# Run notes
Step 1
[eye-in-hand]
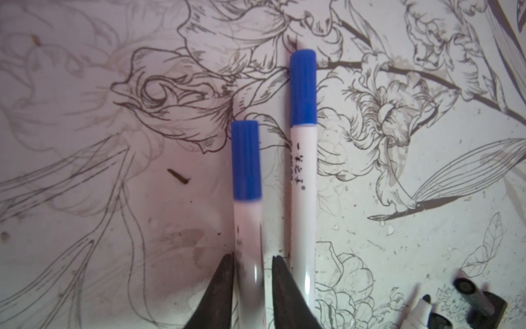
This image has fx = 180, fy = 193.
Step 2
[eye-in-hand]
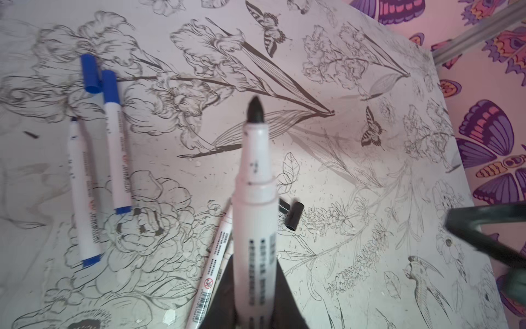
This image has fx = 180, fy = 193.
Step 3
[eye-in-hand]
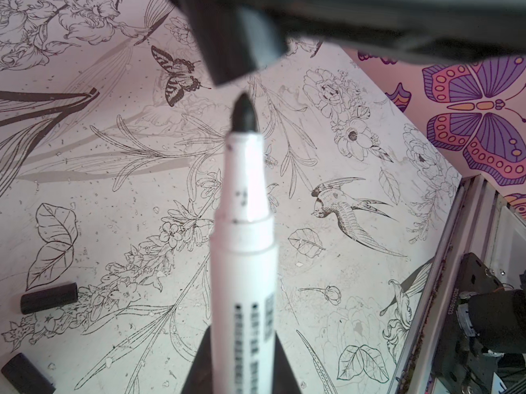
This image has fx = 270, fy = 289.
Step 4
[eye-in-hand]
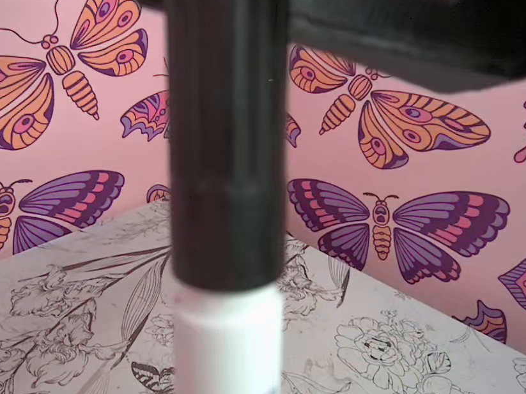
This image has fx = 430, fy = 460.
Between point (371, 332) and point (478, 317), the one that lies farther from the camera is point (478, 317).
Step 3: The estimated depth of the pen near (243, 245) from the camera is 5.6 cm.
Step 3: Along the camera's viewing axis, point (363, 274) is 34.9 cm out.
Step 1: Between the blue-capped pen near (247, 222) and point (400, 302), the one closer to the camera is the blue-capped pen near (247, 222).
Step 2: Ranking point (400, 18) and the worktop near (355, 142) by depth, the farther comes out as point (400, 18).
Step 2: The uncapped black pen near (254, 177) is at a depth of 5.6 cm.
